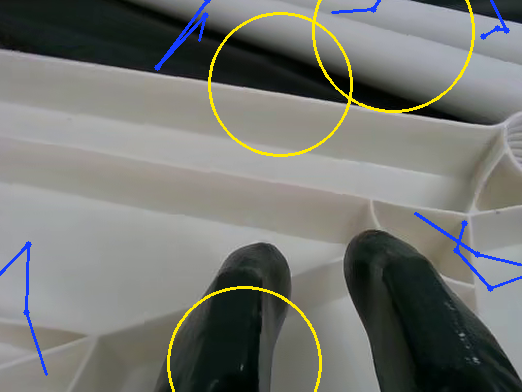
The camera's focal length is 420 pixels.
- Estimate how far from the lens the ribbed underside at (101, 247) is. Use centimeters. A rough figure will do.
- 15 cm
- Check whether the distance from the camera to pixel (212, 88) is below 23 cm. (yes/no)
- yes
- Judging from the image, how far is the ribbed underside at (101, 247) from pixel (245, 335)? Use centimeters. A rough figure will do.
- 10 cm
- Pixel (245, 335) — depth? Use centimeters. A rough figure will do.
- 6 cm
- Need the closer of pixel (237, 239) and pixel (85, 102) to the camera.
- pixel (237, 239)
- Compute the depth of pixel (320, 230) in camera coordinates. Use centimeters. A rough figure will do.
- 14 cm
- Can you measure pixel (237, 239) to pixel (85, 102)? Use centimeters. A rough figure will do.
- 10 cm
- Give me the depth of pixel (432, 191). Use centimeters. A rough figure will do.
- 16 cm
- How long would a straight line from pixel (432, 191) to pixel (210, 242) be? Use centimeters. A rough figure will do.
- 8 cm
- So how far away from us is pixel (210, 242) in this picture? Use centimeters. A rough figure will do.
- 15 cm
